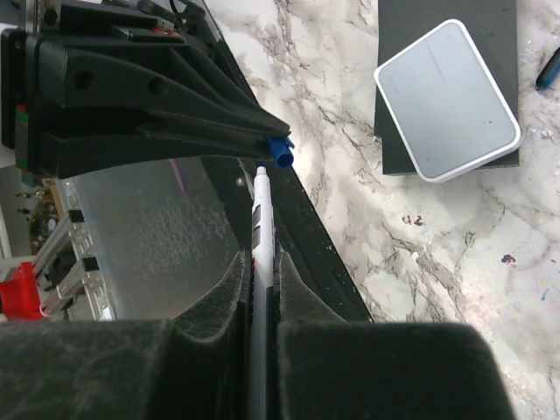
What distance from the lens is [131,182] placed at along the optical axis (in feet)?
2.05

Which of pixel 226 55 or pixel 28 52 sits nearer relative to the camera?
pixel 28 52

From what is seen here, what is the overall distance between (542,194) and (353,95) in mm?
196

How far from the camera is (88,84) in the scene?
134 millimetres

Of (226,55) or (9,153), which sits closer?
(9,153)

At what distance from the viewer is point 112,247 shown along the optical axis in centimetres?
67.4

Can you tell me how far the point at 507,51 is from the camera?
240 millimetres

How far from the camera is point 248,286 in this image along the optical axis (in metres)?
0.11

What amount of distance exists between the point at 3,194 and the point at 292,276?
2729 millimetres

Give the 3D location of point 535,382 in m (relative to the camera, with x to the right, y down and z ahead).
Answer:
(0.206, 0.139, 0.277)

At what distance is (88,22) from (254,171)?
11.66 inches

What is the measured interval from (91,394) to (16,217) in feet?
8.84

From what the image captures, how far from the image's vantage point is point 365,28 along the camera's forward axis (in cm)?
35.5

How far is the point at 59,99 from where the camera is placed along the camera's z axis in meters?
0.13

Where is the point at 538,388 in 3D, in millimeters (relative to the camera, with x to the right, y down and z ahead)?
(208, 143, 275)

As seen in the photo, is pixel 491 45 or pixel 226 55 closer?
pixel 491 45

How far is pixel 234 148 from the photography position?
195 millimetres
